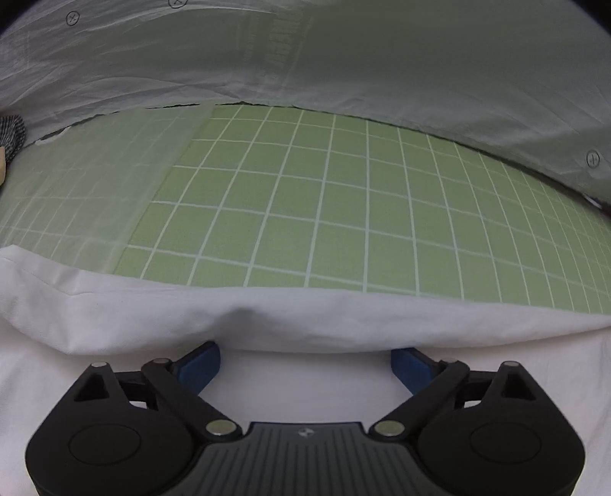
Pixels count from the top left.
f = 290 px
sensor-to-point <212, 48> distance: 24.8 cm
depth at point <410, 173>: 25.0 cm
lens-to-point <373, 186> distance: 23.5 cm
point <357, 68> depth (from camera): 25.8 cm
point <463, 132> distance to camera: 28.4 cm
point <513, 205> distance to camera: 24.7 cm
range to point <84, 235>: 19.2 cm
